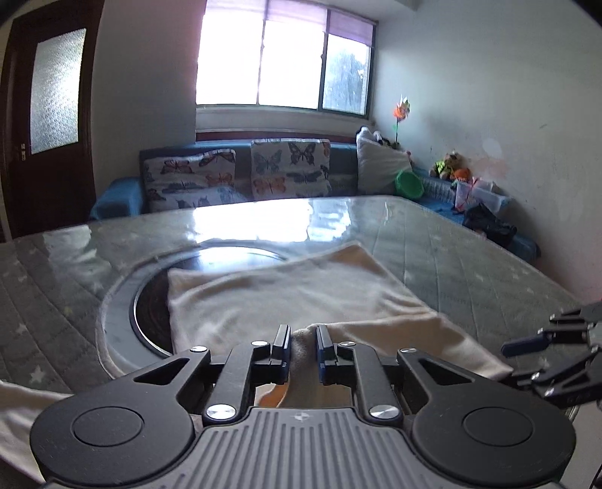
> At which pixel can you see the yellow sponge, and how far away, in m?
I don't see the yellow sponge anywhere in the frame.
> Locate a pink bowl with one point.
No pink bowl in view, so I can't say.
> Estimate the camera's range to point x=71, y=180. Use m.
1.48m
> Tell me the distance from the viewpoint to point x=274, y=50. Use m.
2.24m
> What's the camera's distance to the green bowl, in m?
2.13m
